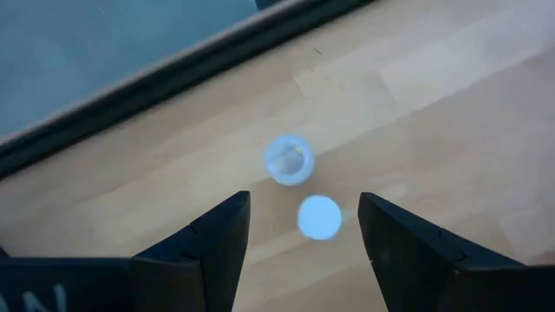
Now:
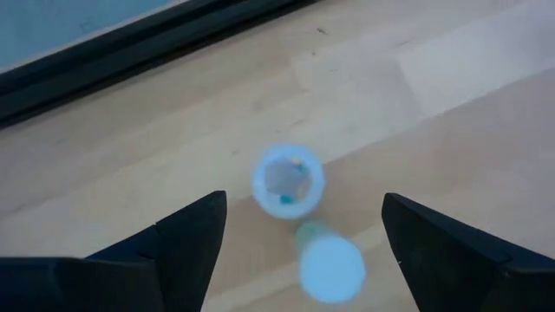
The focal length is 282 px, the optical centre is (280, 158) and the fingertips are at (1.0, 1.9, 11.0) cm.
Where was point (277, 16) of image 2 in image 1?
[282, 43]
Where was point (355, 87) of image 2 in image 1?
[345, 95]
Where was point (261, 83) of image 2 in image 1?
[271, 95]
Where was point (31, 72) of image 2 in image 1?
[112, 97]
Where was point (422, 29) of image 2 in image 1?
[399, 45]
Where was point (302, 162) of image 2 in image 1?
[297, 147]
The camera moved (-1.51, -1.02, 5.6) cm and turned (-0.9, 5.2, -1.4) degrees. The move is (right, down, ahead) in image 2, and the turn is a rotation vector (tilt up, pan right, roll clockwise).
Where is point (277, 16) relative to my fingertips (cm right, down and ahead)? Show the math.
Same point in image 1: (282, 43)
Lens distortion: small
Without the rotation = (282, 43) rotated by (0.9, -5.2, 1.4) degrees = (259, 37)
Shift in y = 37 - 16 = 21 px
Pixels from centre = 37 - 158 = -121 px
Depth = (focal length * move down - pixels from centre * move ahead) / shift = (282 * (-1.02) - (-121) * 5.6) / 21 = (-287.64 - (-677.6)) / 21 = 389.96 / 21 = 18.6 cm
Right of the camera = (x - centre x) * depth / focal length = (277 - 280) * 18.6 / 282 = -0.2 cm
Down from the camera = (y - centre y) * depth / focal length = (16 - 158) * 18.6 / 282 = -9.4 cm
Offset = (right, down, depth) - fingertips = (-0.2, -9.4, 18.6) - (1.0, 1.9, 11.0) = (-1.2, -11.3, 7.6) cm
Is that point where the fingertips would close? no
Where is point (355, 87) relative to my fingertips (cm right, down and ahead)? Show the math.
Same point in image 1: (345, 95)
Lens distortion: small
Without the rotation = (345, 95) rotated by (0.9, -5.2, 1.4) degrees = (320, 93)
Shift in x = 320 - 355 = -35 px
Pixels from centre = 320 - 280 = 40 px
Depth = (focal length * move right - pixels from centre * move ahead) / shift = (282 * (-1.51) - 40 * 5.6) / (-35) = (-425.82 - 224) / (-35) = -649.82 / (-35) = 18.6 cm
Right of the camera = (x - centre x) * depth / focal length = (355 - 280) * 18.6 / 282 = 4.9 cm
Down from the camera = (y - centre y) * depth / focal length = (87 - 158) * 18.6 / 282 = -4.7 cm
Offset = (right, down, depth) - fingertips = (4.9, -4.7, 18.6) - (1.0, 1.9, 11.0) = (3.9, -6.6, 7.6) cm
Is that point where the fingertips would close? no
